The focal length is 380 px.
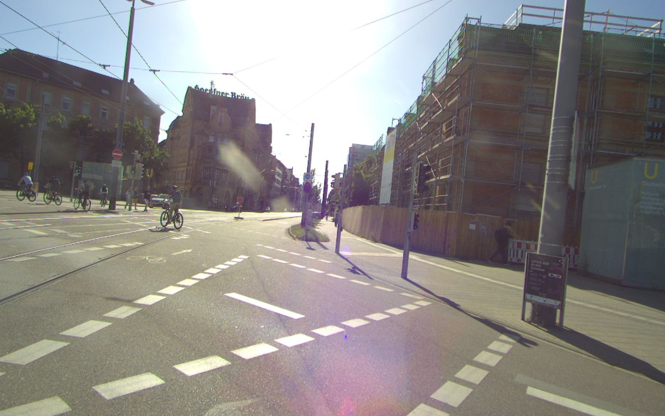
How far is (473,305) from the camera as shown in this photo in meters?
8.12

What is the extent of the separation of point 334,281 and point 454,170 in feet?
53.1

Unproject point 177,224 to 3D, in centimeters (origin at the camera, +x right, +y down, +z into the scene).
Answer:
(-683, 70, 1667)

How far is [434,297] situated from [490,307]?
1175mm

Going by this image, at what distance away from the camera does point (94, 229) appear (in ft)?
42.5

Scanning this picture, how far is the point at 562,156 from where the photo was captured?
23.2ft

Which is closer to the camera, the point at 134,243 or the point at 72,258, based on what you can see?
the point at 72,258

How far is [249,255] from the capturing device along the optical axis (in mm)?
11371

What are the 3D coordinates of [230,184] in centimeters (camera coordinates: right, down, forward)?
(-2122, -470, 7934)

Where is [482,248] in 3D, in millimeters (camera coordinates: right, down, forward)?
(6903, 1789, 17628)

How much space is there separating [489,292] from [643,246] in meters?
6.97

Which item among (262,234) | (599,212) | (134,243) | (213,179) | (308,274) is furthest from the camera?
(213,179)

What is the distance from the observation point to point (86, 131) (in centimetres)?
5475

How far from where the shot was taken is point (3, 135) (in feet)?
150

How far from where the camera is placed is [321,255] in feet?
47.1

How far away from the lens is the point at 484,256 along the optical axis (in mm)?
17609

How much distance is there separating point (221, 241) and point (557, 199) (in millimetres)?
10877

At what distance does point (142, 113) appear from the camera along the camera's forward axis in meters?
65.8

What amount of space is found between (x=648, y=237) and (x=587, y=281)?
7.47ft

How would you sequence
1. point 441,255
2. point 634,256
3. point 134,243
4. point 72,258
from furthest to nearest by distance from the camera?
point 441,255, point 634,256, point 134,243, point 72,258

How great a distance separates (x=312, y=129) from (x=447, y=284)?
19.1 m

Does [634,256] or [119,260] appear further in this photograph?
[634,256]
